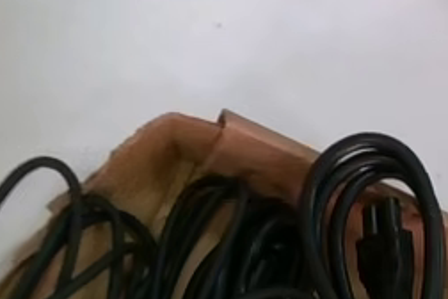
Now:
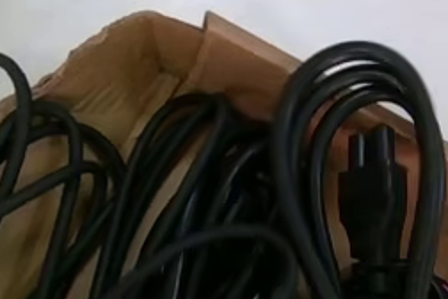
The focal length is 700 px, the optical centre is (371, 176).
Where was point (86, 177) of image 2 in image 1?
[128, 257]
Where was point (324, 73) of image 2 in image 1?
[339, 161]
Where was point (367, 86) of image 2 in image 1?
[373, 167]
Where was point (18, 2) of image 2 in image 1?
[51, 106]
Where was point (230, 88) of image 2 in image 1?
[243, 170]
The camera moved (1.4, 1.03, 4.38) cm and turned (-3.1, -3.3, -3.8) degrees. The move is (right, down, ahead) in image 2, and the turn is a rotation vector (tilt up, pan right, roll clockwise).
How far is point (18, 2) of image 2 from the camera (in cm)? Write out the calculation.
Match in image 1: (51, 106)
Lens distortion: small
With the camera's turn undone = (51, 106) rotated by (3.1, 3.3, 3.8) degrees = (103, 50)
Parallax in x = 103 - 18 = 85 px
Pixels from centre = 103 - 371 = -268 px
Depth = (focal length * move right - pixels from centre * move ahead) / parallax = (700 * 1.4 - (-268) * 4.38) / 85 = (980 - (-1173.84)) / 85 = 2153.84 / 85 = 25.3 cm
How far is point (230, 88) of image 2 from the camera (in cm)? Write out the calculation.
Match in image 1: (243, 170)
Lens distortion: small
With the camera's turn undone = (243, 170) rotated by (3.1, 3.3, 3.8) degrees = (286, 125)
Parallax in x = 286 - 230 = 56 px
Pixels from centre = 286 - 371 = -85 px
Depth = (focal length * move right - pixels from centre * move ahead) / parallax = (700 * 1.4 - (-85) * 4.38) / 56 = (980 - (-372.3)) / 56 = 1352.3 / 56 = 24.1 cm
